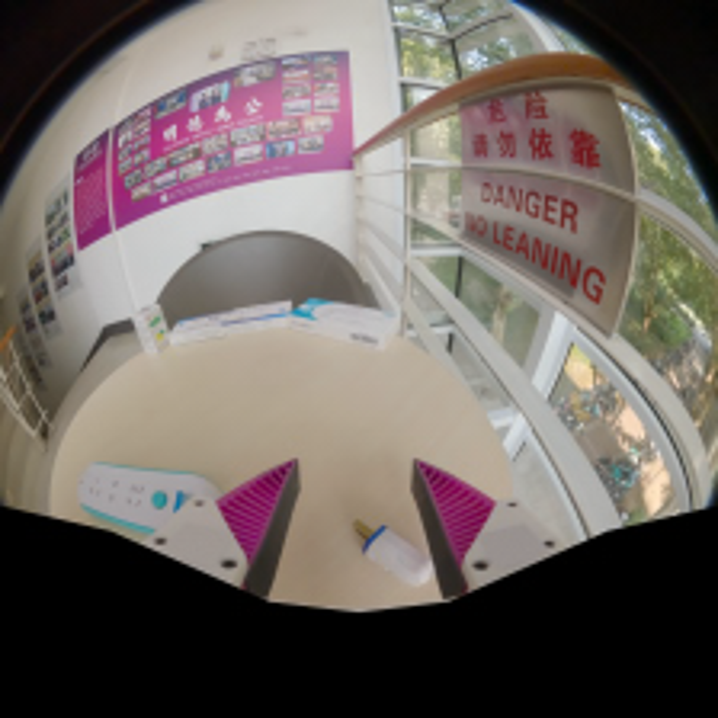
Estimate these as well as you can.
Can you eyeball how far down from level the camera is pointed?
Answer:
37 degrees
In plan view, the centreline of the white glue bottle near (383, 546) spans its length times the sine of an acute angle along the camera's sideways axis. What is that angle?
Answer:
47 degrees
